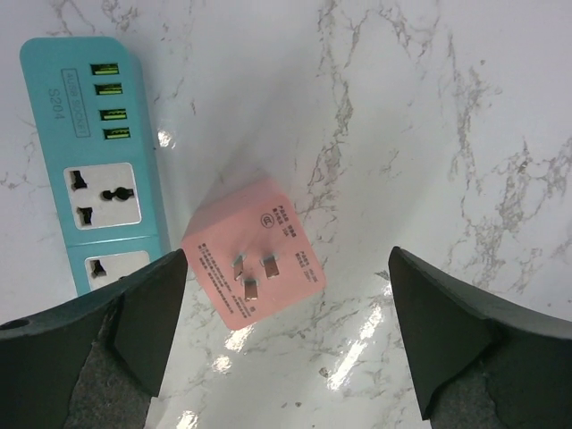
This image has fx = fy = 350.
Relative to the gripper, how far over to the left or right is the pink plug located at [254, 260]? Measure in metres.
My estimate is 0.017 m left.
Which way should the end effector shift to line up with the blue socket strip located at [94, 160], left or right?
My answer: left.
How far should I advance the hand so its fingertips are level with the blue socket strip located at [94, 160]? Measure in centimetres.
5.6 cm ahead.
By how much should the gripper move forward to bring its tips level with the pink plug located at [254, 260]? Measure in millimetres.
16 mm in the pointing direction.
